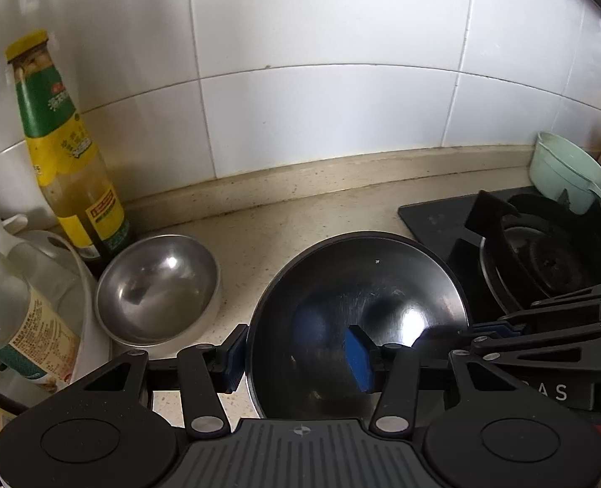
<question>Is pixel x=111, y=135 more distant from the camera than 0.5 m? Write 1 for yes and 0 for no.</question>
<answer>0</answer>
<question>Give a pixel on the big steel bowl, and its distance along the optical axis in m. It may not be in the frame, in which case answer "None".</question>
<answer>x=357, y=311, 0.160 m</answer>
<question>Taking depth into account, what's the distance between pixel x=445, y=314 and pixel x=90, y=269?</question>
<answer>0.330 m</answer>
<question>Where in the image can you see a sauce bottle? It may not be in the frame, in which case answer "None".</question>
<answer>x=72, y=156</answer>
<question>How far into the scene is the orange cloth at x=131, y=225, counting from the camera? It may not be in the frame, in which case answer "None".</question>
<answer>None</answer>
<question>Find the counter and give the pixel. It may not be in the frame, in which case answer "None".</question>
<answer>x=261, y=236</answer>
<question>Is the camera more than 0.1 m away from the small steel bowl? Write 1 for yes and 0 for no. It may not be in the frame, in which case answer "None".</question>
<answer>1</answer>
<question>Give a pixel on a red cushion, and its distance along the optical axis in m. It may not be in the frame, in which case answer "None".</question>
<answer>None</answer>
